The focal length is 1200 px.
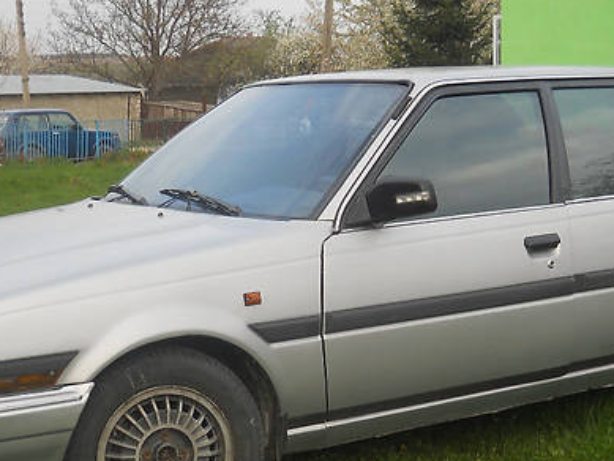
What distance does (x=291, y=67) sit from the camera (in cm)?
4895

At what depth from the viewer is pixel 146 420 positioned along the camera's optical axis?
420 centimetres

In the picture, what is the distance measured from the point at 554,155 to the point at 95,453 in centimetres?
239

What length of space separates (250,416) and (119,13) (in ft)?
183

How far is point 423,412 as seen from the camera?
4791 mm

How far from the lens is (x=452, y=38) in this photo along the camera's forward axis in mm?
28118

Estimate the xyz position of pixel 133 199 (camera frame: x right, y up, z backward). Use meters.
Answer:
(-0.76, 0.13, -5.36)

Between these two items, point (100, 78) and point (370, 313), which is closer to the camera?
point (370, 313)

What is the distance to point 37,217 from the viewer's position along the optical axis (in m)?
5.38

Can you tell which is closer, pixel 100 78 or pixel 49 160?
pixel 49 160

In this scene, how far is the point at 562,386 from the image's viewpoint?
518 cm

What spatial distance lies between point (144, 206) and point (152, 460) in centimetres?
135

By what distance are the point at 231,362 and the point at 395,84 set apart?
1.43m

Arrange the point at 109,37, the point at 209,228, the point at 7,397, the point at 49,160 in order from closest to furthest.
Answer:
1. the point at 7,397
2. the point at 209,228
3. the point at 49,160
4. the point at 109,37

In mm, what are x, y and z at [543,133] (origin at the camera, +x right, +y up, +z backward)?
(1038, 425, -5251)

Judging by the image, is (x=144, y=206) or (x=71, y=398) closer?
(x=71, y=398)

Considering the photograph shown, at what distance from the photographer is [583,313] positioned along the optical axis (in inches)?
200

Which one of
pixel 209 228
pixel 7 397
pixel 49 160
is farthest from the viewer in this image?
pixel 49 160

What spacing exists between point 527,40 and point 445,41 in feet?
10.9

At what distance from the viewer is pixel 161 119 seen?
47.9 meters

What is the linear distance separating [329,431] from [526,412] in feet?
5.37

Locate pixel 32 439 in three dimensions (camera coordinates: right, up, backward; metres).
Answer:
(-0.90, -0.69, -3.96)

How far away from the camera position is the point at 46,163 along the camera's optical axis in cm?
2820
